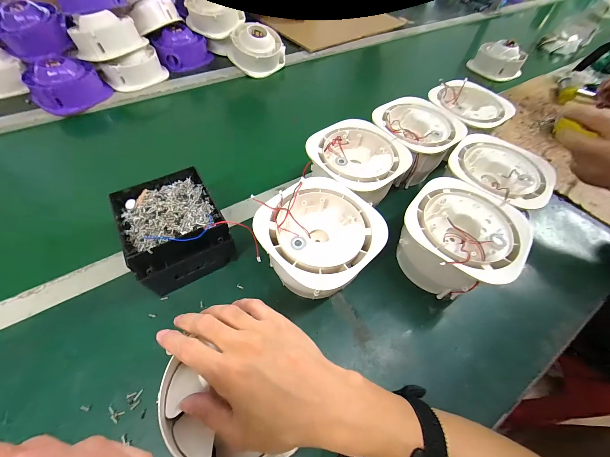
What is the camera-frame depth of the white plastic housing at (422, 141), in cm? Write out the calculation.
Edge pixels: (394, 99), (422, 182)
Real size parallel to the image plane ≈ 16.4 cm
Size in the image = √((422 − 394)² + (182 − 99)²) = 88 px
Focal length ≈ 260 px
Distance from the camera = focal length × real size ÷ size in the image = 260 × 16.4 ÷ 88 = 48.5 cm
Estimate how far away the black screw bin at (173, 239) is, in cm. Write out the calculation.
Edge pixels: (155, 179), (190, 283)
Real size parallel to the image plane ≈ 15.5 cm
Size in the image = √((190 − 155)² + (283 − 179)²) = 110 px
Distance from the camera = focal length × real size ÷ size in the image = 260 × 15.5 ÷ 110 = 36.6 cm
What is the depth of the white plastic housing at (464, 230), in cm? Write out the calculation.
Edge pixels: (399, 238), (533, 238)
Real size parallel to the image plane ≈ 18.5 cm
Size in the image = 533 − 399 = 134 px
Distance from the camera = focal length × real size ÷ size in the image = 260 × 18.5 ÷ 134 = 35.9 cm
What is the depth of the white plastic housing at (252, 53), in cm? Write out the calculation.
Edge pixels: (226, 50), (285, 50)
Real size parallel to the image plane ≈ 16.1 cm
Size in the image = 285 − 226 = 59 px
Distance from the camera = focal length × real size ÷ size in the image = 260 × 16.1 ÷ 59 = 70.9 cm
